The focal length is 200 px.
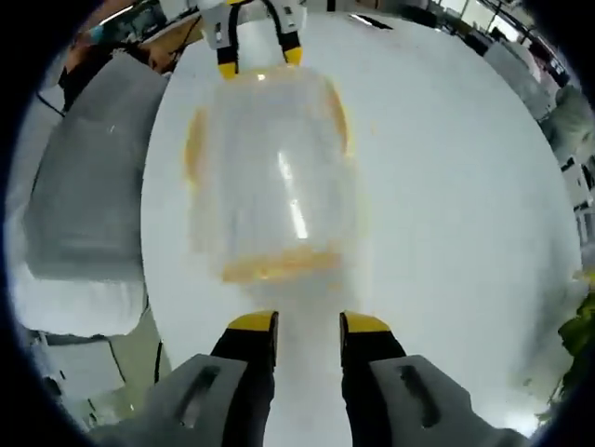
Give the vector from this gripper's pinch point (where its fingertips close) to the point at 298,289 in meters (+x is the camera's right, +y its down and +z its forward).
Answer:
(-0.016, -0.002, 0.034)

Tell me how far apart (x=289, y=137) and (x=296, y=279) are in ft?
0.476

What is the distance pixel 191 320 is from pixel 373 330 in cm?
17.0

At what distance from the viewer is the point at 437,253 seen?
0.536 ft

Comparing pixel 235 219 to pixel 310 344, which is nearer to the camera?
pixel 310 344

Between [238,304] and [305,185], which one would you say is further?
[305,185]

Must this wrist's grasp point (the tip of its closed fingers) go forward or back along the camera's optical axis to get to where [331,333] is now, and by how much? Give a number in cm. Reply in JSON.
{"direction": "forward", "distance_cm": 2.4}

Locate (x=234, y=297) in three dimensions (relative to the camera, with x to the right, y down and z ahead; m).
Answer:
(-0.063, 0.064, 0.162)

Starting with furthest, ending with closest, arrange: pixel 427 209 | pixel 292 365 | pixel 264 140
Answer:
pixel 264 140, pixel 427 209, pixel 292 365

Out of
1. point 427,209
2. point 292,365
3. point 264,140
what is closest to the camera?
point 292,365

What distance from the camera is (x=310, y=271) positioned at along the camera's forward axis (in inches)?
6.50

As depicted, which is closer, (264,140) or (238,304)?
(238,304)

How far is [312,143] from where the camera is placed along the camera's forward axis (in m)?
0.193

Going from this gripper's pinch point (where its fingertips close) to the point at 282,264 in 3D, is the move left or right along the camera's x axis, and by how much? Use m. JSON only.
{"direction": "left", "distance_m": 0.031}

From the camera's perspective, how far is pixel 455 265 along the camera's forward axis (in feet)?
0.523

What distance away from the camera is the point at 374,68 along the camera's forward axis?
0.228 m

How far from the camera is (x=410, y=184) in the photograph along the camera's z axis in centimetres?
18.0

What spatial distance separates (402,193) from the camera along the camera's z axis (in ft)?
0.585

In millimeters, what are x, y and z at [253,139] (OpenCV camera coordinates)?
(-57, -97, 198)

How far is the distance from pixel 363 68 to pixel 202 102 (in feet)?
0.831

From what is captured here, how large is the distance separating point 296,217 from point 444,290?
16.7cm

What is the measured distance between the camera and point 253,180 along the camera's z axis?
0.186 m

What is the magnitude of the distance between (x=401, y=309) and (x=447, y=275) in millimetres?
63

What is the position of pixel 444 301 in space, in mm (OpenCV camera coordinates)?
(142, 75, 152)

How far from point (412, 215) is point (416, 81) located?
0.251 m

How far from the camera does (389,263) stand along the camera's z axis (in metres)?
0.164

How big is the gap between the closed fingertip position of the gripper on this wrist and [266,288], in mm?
57
